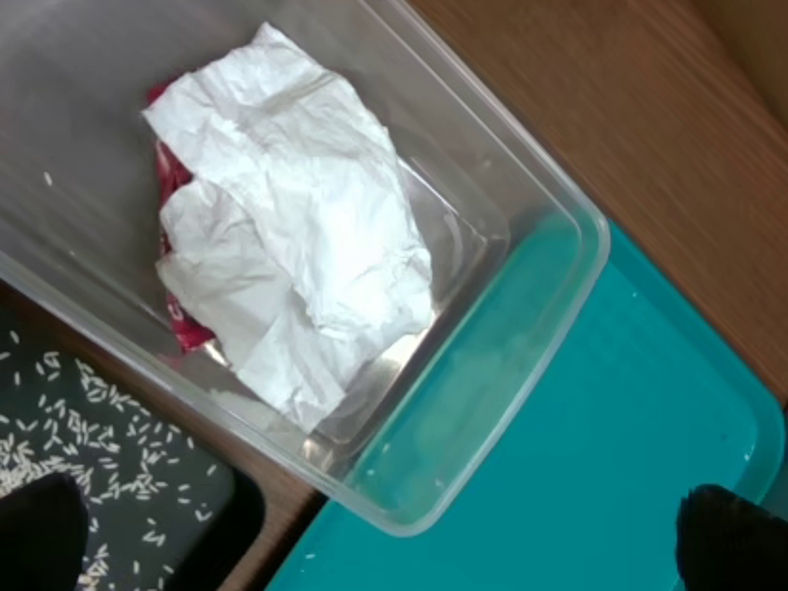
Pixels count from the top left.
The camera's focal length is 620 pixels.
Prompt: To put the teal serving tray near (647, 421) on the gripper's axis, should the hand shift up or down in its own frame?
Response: down

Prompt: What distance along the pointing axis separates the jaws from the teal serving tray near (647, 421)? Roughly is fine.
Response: 30 cm

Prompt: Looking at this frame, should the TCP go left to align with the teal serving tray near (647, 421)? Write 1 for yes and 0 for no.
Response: 0

